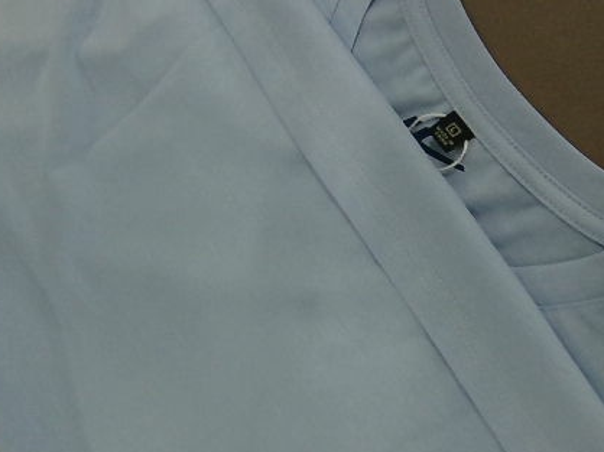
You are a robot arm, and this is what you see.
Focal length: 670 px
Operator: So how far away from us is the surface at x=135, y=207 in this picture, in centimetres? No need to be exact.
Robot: 37 cm from the camera.
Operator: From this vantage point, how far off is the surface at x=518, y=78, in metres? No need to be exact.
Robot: Its depth is about 0.28 m.
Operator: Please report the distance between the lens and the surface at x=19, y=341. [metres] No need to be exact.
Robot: Around 0.41 m.
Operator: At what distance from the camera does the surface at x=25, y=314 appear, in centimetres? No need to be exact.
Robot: About 41 cm.
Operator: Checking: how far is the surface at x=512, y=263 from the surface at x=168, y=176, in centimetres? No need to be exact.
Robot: About 19 cm, straight-line.
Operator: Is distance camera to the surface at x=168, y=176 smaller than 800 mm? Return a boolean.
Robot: true
